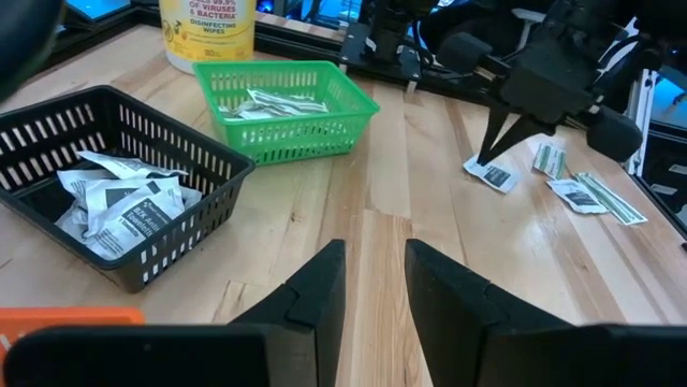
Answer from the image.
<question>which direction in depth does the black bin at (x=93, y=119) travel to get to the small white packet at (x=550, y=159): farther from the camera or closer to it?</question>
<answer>Farther</answer>
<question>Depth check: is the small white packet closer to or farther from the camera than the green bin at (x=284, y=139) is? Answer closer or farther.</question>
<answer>Farther</answer>
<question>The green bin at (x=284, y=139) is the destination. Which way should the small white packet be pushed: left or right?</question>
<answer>Left</answer>
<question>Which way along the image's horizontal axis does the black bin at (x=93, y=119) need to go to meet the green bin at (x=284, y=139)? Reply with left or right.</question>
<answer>Right</answer>
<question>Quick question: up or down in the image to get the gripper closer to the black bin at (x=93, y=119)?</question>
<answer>Up</answer>
